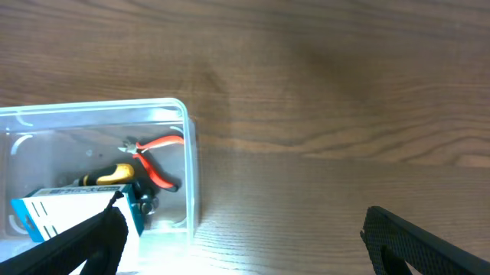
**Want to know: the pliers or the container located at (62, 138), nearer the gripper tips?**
pliers

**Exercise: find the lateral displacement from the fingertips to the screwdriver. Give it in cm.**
17 left

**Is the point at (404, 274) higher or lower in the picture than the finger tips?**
lower

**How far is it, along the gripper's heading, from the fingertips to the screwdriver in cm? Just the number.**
21

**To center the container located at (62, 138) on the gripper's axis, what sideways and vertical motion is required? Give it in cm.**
28 left and 9 down

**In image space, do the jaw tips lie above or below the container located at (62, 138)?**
below

